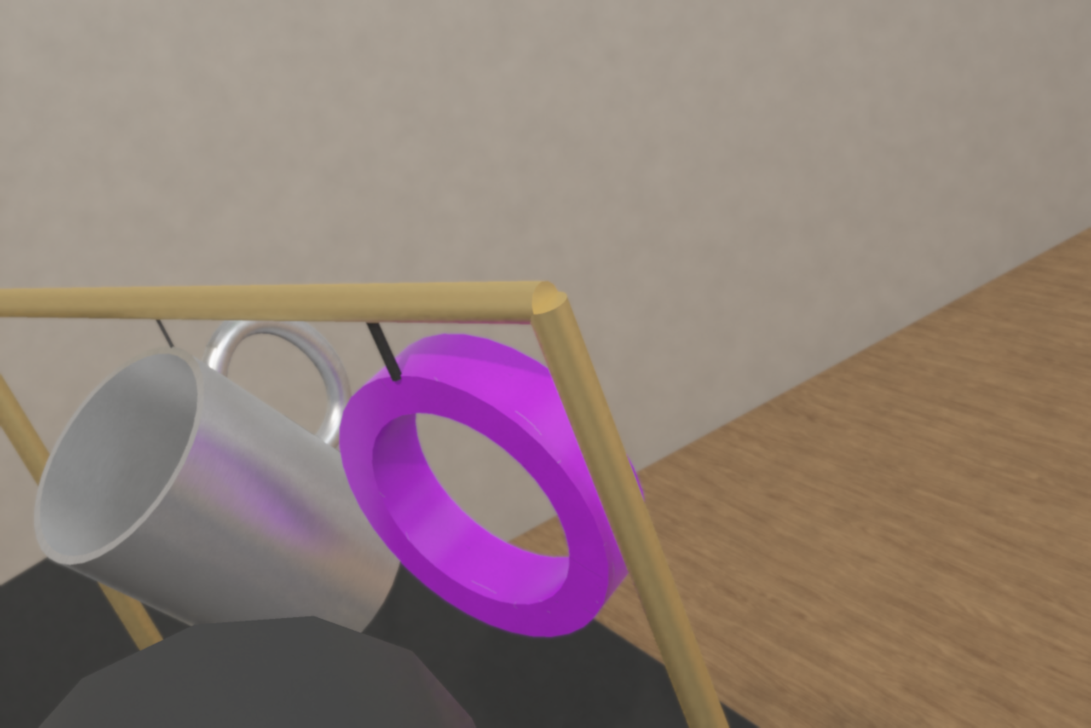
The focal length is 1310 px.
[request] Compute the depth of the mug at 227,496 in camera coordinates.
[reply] 17.2 inches
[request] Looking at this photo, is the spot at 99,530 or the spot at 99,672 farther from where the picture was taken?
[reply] the spot at 99,530
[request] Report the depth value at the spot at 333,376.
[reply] 20.2 inches
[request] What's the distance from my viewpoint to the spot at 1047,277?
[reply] 113.7 inches
